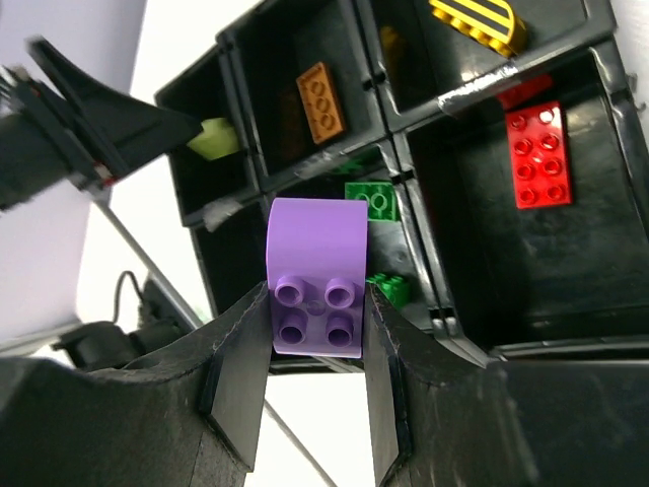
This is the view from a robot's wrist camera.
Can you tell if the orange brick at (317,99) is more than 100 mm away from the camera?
yes

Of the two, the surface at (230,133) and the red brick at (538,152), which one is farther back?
surface at (230,133)

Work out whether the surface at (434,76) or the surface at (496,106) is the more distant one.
surface at (434,76)

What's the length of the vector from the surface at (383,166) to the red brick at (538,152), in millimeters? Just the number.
115

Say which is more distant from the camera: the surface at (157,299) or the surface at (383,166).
surface at (157,299)

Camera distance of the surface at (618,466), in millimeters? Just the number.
29

